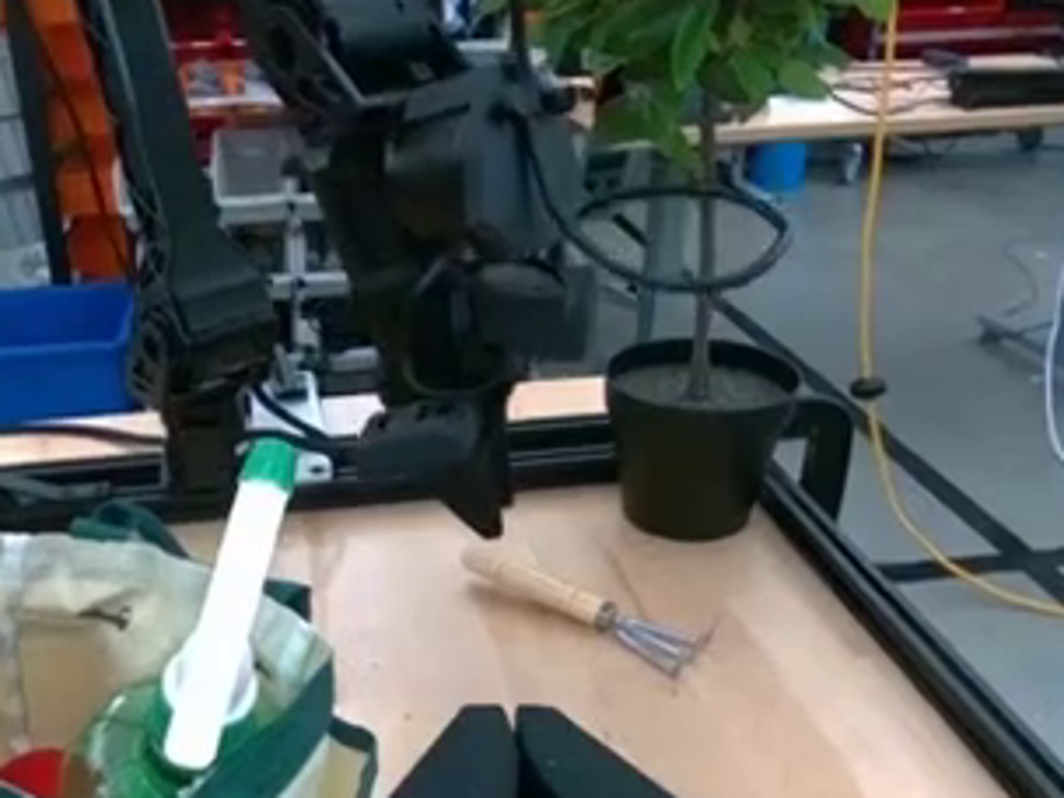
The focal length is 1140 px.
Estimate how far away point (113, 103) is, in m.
0.653
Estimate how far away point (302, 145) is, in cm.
52.1
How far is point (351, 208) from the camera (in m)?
0.521
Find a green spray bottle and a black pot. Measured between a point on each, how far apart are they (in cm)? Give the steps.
Green spray bottle: pixel (218, 624), depth ≈ 32.2 cm
Black pot: pixel (701, 428), depth ≈ 66.9 cm
Offset in the image plane ≈ 25.1 cm
Depth offset = 66.9 − 32.2 = 34.7 cm
Total distance = √(offset in the image plane² + depth offset²) = √(25.1² + 34.7²) = 42.8 cm
